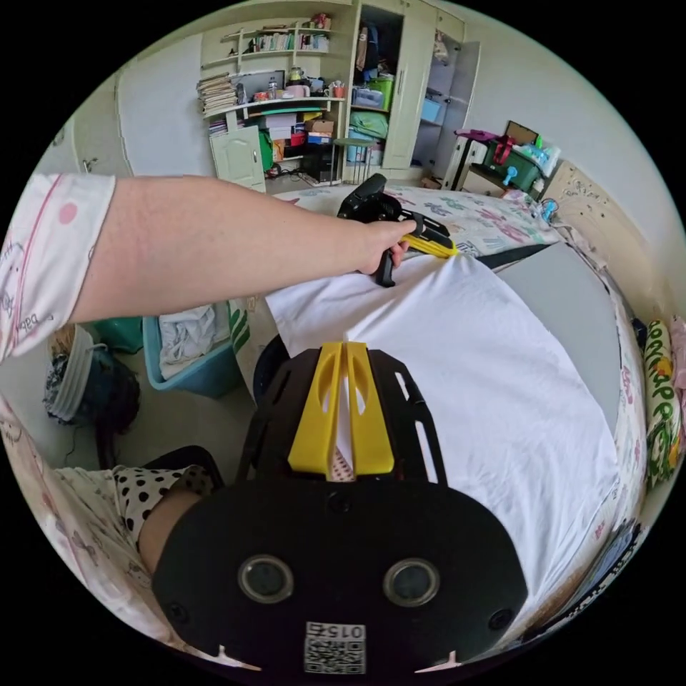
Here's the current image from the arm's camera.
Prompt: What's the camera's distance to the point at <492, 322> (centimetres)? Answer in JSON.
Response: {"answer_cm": 28.3}

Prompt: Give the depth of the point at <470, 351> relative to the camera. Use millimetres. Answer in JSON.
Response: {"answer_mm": 259}

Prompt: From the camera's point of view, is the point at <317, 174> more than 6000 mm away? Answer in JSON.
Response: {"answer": false}

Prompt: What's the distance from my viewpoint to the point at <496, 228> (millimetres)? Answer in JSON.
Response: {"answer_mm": 657}

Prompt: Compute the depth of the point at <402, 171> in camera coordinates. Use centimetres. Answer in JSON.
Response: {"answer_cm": 292.4}

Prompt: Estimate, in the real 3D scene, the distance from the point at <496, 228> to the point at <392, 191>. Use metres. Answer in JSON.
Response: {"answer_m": 0.493}

